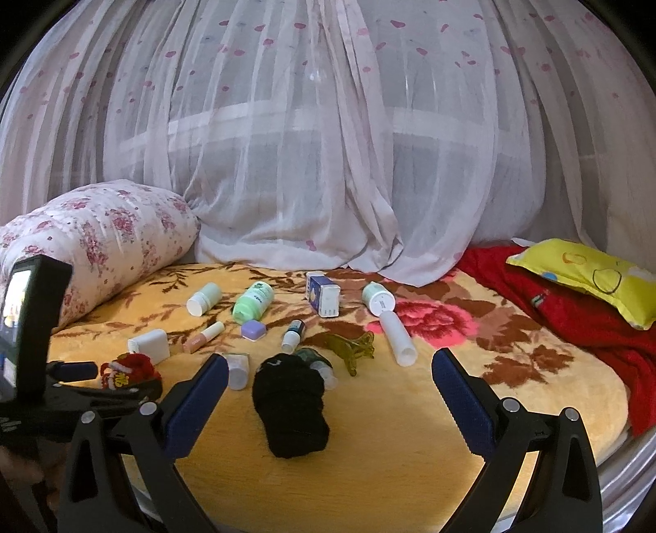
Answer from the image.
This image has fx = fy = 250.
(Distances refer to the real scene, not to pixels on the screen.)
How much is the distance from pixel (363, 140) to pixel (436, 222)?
Roughly 279 mm.
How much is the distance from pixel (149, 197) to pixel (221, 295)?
Roughly 421 mm.
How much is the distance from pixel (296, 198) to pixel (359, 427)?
Roughly 615 mm.
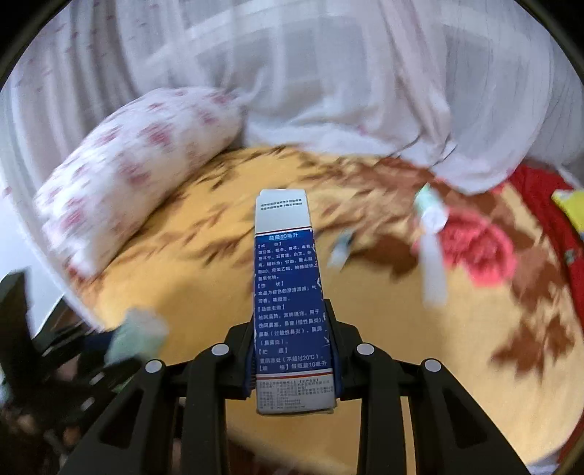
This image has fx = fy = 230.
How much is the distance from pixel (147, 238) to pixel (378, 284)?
Roughly 449 mm.
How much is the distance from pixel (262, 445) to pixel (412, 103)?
Roughly 638 mm.
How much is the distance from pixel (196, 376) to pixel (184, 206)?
Roughly 489 mm.
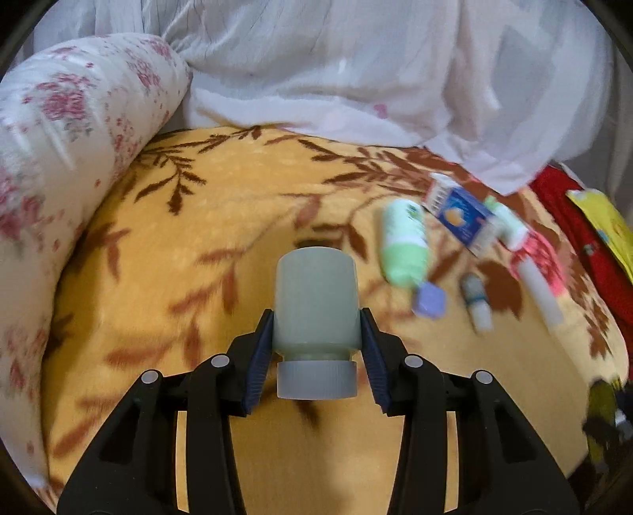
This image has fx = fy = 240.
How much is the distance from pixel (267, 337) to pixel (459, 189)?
Roughly 299 mm.
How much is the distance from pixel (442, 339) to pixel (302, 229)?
Roughly 179 mm.
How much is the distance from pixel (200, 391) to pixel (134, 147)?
Roughly 352 mm.
